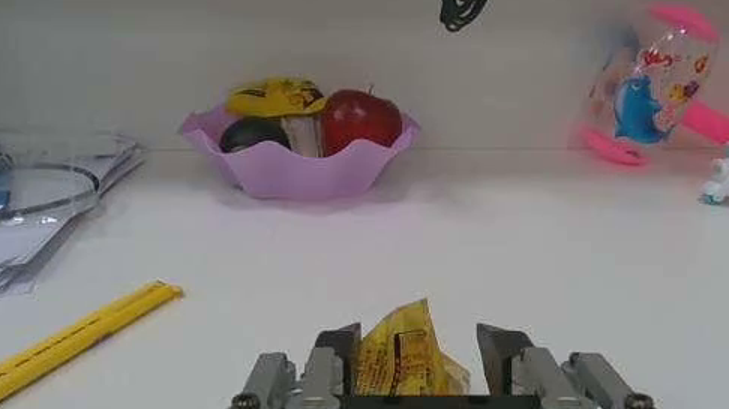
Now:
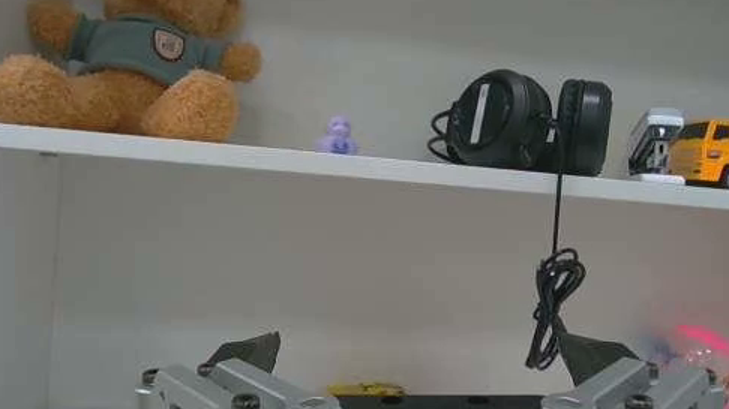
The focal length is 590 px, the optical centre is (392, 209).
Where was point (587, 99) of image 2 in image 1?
out of view
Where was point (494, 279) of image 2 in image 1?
out of view
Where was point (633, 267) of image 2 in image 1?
out of view
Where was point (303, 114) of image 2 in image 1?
out of view
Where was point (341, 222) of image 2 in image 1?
out of view
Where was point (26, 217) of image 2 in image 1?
out of view
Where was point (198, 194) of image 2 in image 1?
out of view
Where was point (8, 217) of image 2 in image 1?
out of view
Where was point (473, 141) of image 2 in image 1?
out of view
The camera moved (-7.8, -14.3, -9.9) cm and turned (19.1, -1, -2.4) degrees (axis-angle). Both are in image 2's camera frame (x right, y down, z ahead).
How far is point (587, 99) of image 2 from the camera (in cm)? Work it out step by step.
Match in image 1: out of view, so can't triangulate
Estimated depth ≈ 55.2 cm
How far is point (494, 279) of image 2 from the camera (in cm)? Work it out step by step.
Match in image 1: out of view, so can't triangulate
Estimated depth ≈ 76.6 cm
